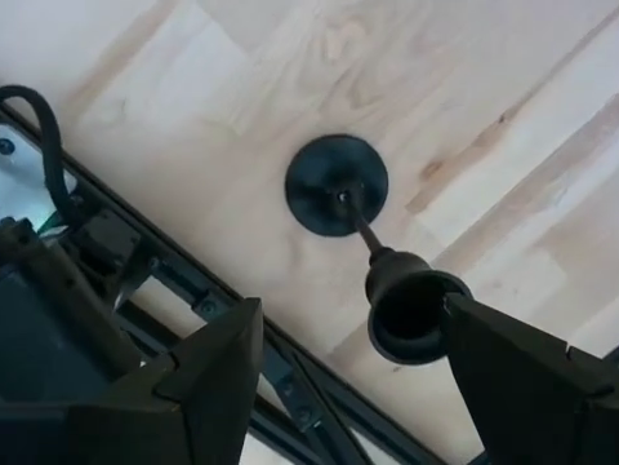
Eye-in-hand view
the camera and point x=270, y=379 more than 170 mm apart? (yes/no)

Yes

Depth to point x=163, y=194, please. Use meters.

About 0.276 m

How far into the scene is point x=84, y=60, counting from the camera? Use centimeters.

About 24.4 cm

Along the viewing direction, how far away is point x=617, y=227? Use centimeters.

About 32.1 cm

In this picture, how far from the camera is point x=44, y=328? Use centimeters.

About 12.9 cm

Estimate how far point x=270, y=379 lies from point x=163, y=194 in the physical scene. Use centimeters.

About 14.4 cm

